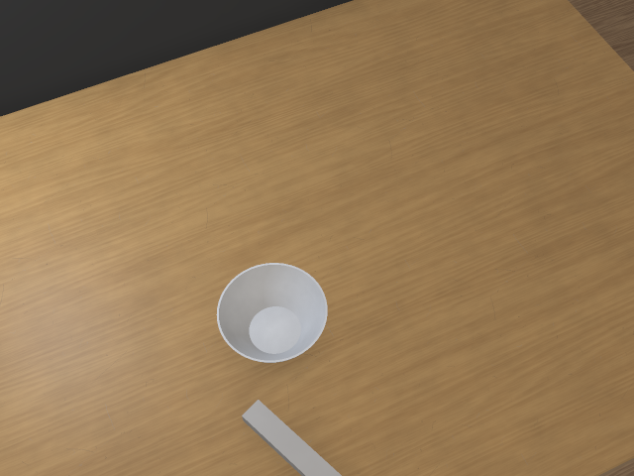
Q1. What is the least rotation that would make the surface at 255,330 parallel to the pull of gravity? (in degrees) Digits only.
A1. 89

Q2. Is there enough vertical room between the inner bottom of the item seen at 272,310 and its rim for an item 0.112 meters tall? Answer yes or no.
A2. no

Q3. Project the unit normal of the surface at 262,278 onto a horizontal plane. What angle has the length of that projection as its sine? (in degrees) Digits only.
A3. 61

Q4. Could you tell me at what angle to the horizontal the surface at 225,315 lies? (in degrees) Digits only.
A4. 63

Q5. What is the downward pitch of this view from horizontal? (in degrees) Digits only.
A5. 58

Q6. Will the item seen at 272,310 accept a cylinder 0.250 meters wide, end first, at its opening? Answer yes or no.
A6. no

